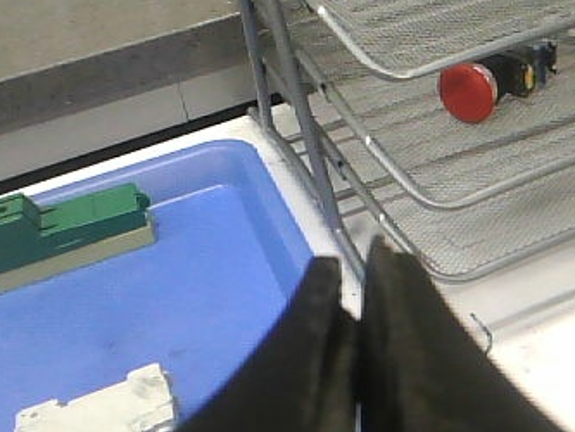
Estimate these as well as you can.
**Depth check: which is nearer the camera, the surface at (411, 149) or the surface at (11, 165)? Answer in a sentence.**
Pretty sure it's the surface at (411, 149).

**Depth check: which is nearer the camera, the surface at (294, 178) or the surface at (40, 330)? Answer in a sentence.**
Pretty sure it's the surface at (40, 330).

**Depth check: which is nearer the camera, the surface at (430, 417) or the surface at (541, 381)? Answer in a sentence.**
Pretty sure it's the surface at (430, 417).

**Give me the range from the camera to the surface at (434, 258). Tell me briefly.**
53.2 cm from the camera.

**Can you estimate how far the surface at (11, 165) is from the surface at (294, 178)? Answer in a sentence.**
That's roughly 24.6 cm.

